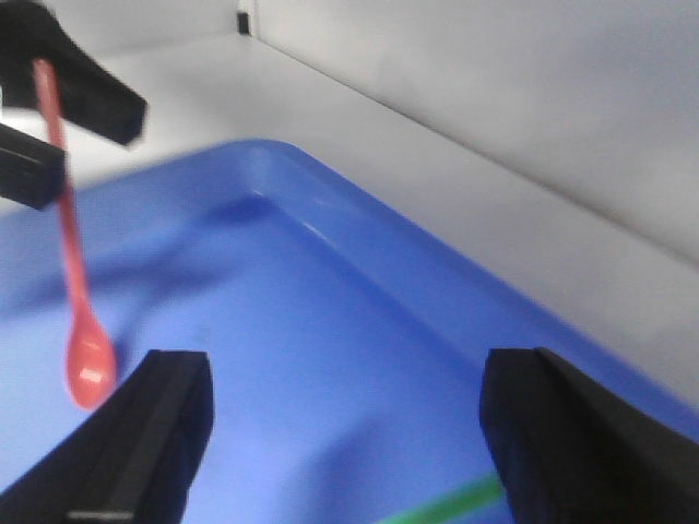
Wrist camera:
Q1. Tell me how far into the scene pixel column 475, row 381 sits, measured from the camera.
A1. 24.0 centimeters

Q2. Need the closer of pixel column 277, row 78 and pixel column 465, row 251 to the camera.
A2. pixel column 465, row 251

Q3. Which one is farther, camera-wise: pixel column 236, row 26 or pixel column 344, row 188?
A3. pixel column 236, row 26

